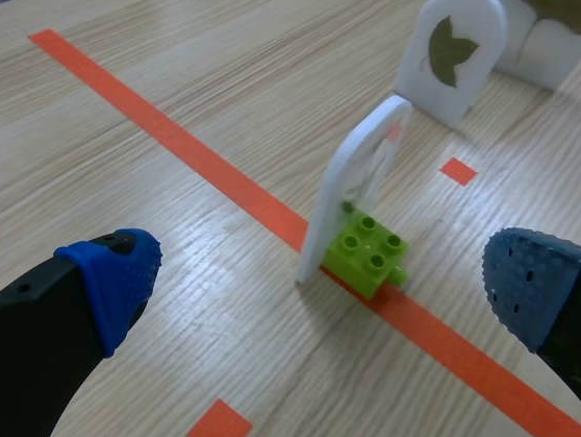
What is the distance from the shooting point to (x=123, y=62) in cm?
32.3

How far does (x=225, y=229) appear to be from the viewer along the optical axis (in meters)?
0.23

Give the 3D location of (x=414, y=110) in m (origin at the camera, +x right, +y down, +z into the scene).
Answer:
(0.095, -0.082, 0.313)

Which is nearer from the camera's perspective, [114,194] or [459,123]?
[114,194]

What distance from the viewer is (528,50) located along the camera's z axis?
0.33 m

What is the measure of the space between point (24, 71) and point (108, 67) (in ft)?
0.20

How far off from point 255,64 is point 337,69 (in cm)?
6.7

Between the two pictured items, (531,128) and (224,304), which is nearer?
(224,304)

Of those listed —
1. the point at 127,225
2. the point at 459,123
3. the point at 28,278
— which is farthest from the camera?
the point at 459,123

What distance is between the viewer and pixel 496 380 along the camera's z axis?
0.626 ft

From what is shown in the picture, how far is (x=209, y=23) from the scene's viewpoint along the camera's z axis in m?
0.36

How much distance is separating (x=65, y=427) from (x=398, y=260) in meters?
0.17

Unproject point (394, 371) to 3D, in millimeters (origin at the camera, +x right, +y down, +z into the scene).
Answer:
(49, 72, 190)

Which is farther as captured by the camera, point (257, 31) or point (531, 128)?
point (257, 31)

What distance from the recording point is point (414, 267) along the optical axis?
0.23 metres

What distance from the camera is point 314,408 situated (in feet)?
0.58

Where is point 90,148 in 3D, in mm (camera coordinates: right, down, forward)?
(-129, -45, 264)

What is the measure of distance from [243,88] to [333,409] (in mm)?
234

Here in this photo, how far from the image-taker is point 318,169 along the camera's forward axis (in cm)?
26.7

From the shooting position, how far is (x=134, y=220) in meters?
0.23

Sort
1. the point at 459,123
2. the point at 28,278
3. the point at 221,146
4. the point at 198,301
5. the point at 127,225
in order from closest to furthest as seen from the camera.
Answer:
the point at 28,278, the point at 198,301, the point at 127,225, the point at 221,146, the point at 459,123

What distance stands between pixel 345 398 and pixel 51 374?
13.7 cm

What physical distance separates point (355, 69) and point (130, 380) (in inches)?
11.05
